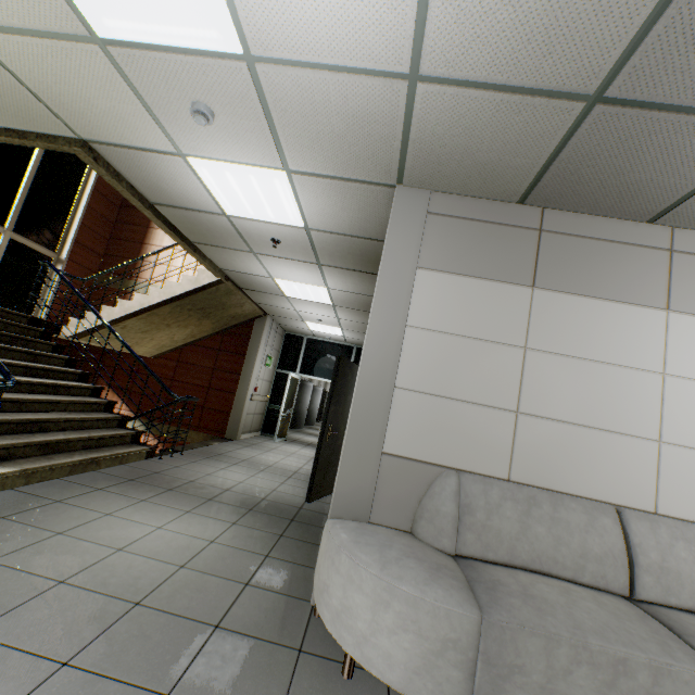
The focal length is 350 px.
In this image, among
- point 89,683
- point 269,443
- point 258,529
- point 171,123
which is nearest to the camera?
point 89,683

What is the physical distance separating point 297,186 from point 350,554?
3.04 m

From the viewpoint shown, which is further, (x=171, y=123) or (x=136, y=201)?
(x=136, y=201)

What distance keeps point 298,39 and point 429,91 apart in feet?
2.61

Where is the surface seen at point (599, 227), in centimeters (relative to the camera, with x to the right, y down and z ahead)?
(205, -97, 282)

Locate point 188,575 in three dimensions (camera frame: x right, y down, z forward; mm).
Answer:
(-1128, 1612, 2463)

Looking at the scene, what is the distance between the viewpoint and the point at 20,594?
6.35ft

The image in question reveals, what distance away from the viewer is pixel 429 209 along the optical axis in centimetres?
294

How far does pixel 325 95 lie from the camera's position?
224 cm

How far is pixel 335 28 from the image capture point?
1830mm

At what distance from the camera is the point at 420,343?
2.74 meters

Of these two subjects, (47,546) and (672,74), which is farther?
(47,546)

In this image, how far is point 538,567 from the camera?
2.15 meters

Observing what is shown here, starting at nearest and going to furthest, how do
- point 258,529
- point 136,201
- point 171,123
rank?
point 171,123
point 258,529
point 136,201

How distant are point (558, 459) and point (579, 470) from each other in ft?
0.51

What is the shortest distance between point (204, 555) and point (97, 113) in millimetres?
3710

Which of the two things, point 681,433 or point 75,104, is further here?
point 75,104

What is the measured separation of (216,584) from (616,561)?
2.61m

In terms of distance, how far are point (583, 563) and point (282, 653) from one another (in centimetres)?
187

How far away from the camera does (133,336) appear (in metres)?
7.46

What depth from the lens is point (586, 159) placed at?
2.30m

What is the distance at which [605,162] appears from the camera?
2293mm

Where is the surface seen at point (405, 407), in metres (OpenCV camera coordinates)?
(0.44, 0.46, 2.66)
